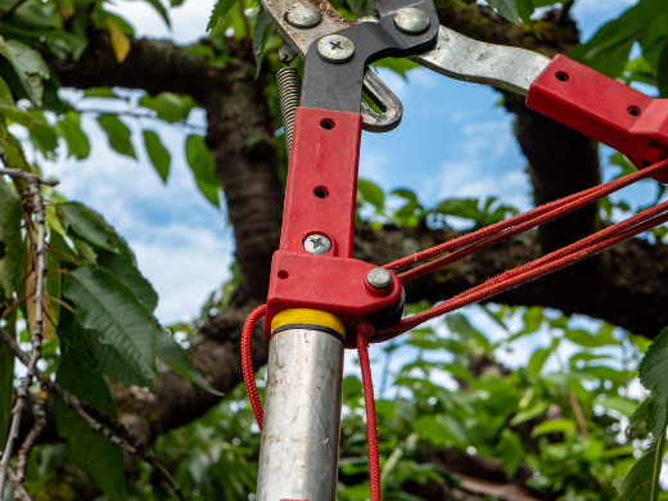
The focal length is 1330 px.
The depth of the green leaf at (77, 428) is 68.2 cm.
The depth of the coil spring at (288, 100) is 55.5 cm.
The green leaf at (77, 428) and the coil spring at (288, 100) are 23.4 cm apart.
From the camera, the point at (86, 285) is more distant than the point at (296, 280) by 17.5 cm.
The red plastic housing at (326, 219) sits 50.5 cm from the camera.
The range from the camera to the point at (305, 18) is 54.8 cm.
